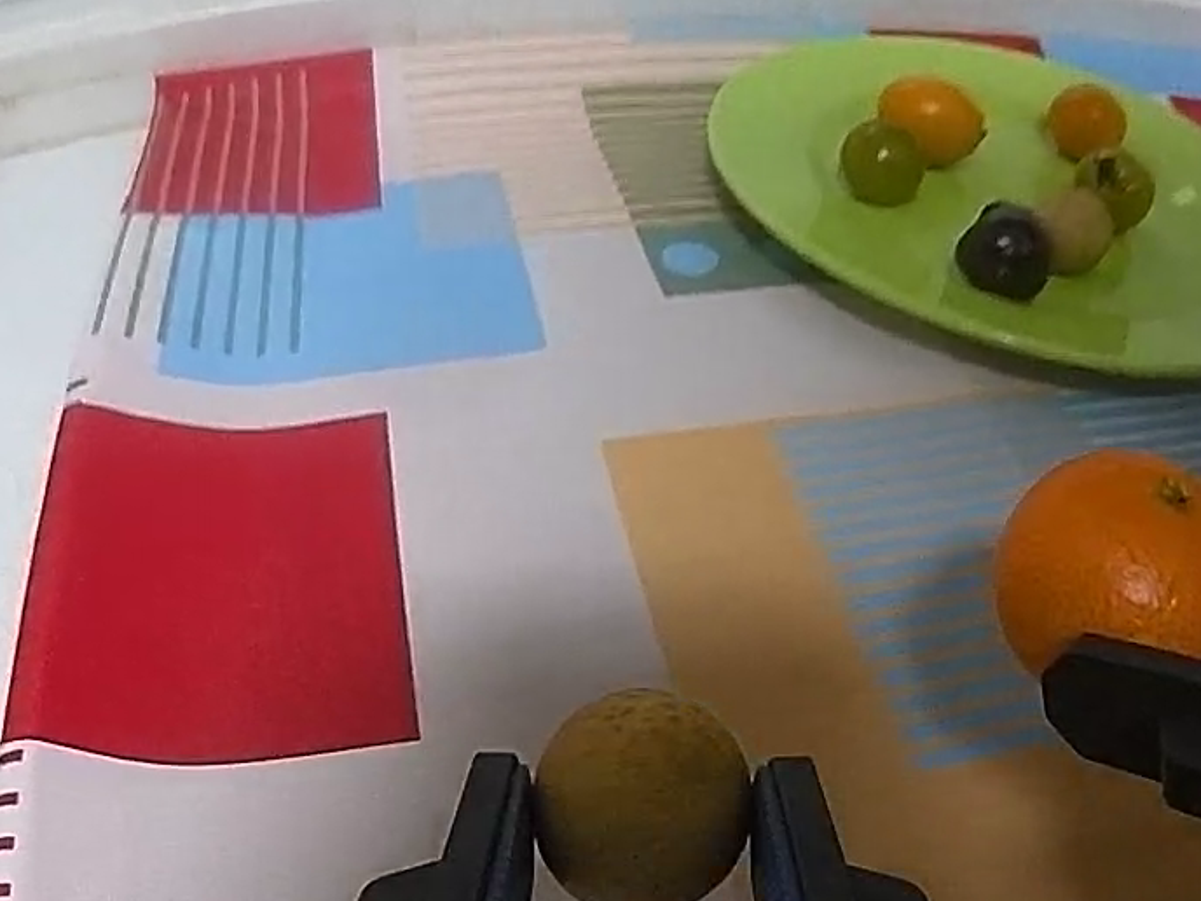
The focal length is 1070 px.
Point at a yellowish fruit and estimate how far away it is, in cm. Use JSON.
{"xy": [638, 776], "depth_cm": 11.0}
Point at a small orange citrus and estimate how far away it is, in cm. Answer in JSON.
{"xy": [938, 114], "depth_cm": 33.5}
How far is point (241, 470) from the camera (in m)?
0.241
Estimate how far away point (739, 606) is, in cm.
22.3
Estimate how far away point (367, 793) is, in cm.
18.8
